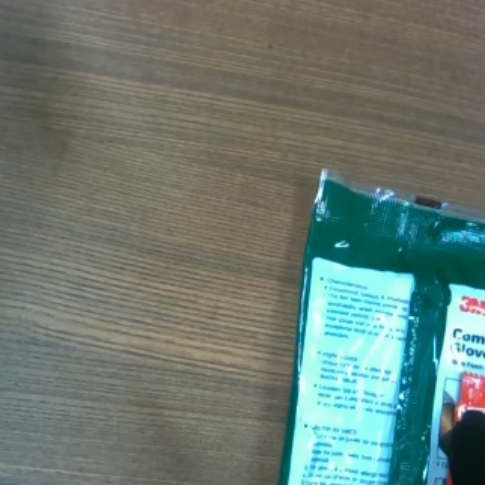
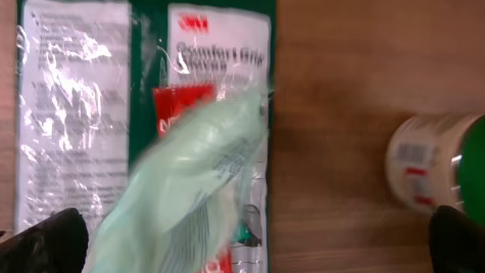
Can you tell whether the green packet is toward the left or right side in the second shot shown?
left
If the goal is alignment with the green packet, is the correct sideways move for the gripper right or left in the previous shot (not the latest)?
right
